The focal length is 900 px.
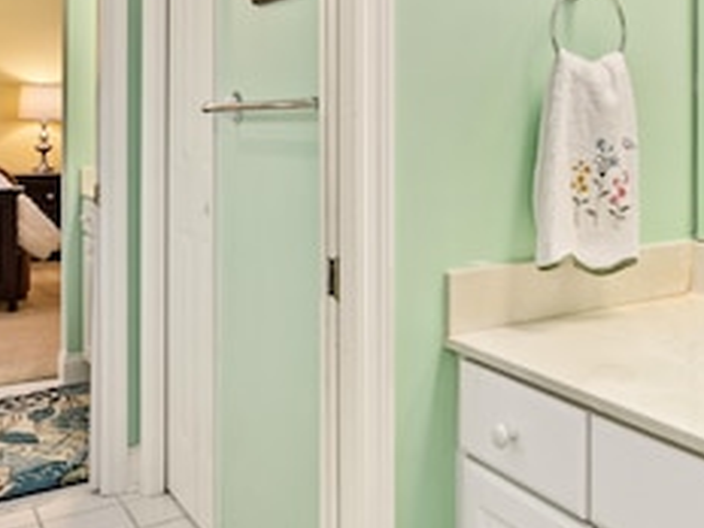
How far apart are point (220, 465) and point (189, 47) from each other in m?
1.17

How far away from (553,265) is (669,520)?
556mm

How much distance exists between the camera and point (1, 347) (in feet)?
17.0

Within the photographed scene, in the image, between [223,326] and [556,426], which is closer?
[556,426]

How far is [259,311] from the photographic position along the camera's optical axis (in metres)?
2.21

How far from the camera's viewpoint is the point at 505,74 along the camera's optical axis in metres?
1.55

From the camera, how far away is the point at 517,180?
1590 millimetres

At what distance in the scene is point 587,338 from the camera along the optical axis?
4.88ft

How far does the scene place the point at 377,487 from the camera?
158cm

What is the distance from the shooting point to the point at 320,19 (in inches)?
62.6

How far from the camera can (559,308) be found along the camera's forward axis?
1.65m

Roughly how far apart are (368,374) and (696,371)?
1.75 feet

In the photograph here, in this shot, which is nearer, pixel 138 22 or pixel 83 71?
pixel 138 22

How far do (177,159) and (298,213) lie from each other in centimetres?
112

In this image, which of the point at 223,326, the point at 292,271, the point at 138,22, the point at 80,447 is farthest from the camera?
the point at 80,447

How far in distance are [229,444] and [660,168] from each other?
135 centimetres

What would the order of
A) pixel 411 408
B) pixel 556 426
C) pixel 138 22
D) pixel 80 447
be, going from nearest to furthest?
1. pixel 556 426
2. pixel 411 408
3. pixel 138 22
4. pixel 80 447

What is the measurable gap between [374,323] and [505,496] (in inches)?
13.4

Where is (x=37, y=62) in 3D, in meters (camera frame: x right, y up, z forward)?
(-2.37, 1.63, 7.68)

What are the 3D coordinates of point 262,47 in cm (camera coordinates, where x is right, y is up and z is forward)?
(-19, 49, 208)

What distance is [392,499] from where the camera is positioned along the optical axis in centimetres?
159

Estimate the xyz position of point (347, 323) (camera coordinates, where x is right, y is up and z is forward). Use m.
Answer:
(0.00, -0.09, 1.57)
